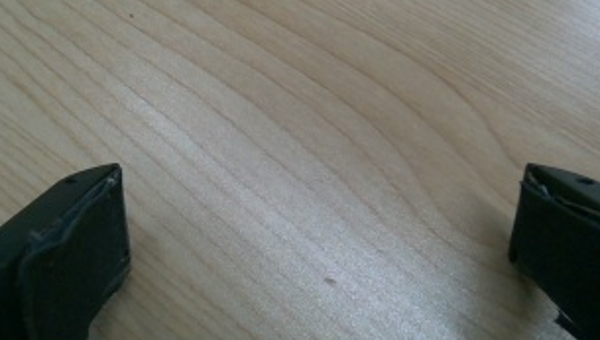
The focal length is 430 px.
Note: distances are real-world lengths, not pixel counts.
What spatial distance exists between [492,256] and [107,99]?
4.25 inches

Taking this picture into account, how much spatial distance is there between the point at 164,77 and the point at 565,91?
11.5 centimetres

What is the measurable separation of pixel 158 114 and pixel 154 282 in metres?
0.045

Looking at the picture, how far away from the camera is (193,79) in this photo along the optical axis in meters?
0.121

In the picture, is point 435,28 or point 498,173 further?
point 435,28

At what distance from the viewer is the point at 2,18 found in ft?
0.423

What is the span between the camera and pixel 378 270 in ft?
0.325

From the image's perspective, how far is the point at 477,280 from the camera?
0.099 metres

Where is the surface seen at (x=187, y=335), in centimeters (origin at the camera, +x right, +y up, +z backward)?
(-2.4, -3.6, -9.2)

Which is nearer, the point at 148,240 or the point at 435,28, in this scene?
the point at 148,240

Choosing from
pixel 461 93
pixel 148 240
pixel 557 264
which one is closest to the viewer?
pixel 557 264

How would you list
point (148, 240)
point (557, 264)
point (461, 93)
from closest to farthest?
point (557, 264)
point (148, 240)
point (461, 93)

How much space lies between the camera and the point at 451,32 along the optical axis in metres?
0.132

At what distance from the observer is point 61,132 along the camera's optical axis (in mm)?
112

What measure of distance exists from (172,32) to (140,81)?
0.020 meters

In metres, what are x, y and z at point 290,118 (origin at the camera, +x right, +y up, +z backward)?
(-0.003, 0.014, -0.116)

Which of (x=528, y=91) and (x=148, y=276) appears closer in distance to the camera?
(x=148, y=276)

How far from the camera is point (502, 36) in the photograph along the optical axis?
0.132 m

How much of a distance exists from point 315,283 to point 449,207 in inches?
1.50

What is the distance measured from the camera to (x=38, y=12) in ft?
0.428

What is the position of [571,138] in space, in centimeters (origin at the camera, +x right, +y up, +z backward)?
(7.2, 0.8, -11.7)

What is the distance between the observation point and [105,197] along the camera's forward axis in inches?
2.97

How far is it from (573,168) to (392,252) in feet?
0.177
